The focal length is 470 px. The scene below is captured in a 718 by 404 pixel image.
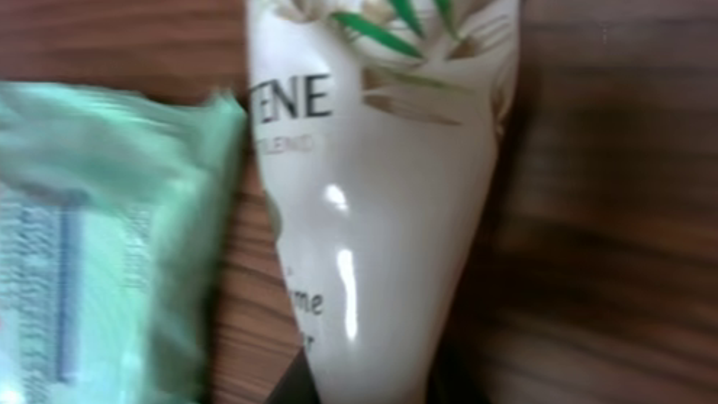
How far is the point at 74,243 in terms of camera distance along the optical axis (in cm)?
11.3

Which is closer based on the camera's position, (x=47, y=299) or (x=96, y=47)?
(x=47, y=299)

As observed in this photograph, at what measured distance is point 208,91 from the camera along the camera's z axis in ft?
0.429

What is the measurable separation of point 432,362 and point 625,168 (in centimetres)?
5.8

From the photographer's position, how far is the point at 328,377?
0.064m

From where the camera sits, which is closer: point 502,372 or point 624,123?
point 624,123

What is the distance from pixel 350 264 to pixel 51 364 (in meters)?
0.098

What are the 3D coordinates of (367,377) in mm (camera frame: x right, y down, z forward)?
(1, 23, 64)

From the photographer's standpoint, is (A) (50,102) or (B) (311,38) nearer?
(B) (311,38)

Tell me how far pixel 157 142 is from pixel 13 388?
7.3 cm

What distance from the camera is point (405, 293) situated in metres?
0.065

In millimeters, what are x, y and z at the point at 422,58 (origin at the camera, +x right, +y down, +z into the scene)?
(10, -23, 75)

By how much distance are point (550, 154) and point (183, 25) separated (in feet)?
0.336

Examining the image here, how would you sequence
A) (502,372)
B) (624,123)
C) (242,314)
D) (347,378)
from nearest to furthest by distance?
(347,378)
(624,123)
(502,372)
(242,314)

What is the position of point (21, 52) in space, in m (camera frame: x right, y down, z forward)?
(-0.111, -0.049, 0.156)

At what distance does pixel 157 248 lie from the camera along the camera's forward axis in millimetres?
113

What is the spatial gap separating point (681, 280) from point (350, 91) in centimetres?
8.0

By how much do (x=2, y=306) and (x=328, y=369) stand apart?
101mm

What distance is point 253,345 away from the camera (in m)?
0.141

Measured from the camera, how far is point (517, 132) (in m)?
0.102

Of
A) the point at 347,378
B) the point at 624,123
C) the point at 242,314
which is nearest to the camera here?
the point at 347,378

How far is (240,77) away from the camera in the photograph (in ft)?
0.413

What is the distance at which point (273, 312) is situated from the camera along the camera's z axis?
13.6 cm
